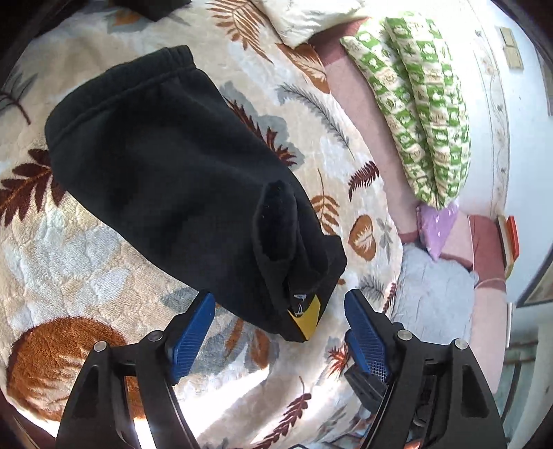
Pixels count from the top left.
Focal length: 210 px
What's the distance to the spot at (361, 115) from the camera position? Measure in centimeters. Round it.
50 cm.

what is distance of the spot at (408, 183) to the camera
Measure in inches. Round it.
The spot at (408, 183) sits about 24 in away.

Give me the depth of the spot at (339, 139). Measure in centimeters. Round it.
It's about 45 cm away.

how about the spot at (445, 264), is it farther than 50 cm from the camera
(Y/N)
Y.

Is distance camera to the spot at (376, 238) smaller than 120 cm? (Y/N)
Y.

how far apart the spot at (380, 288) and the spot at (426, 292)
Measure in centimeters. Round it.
It comes to 29 cm.

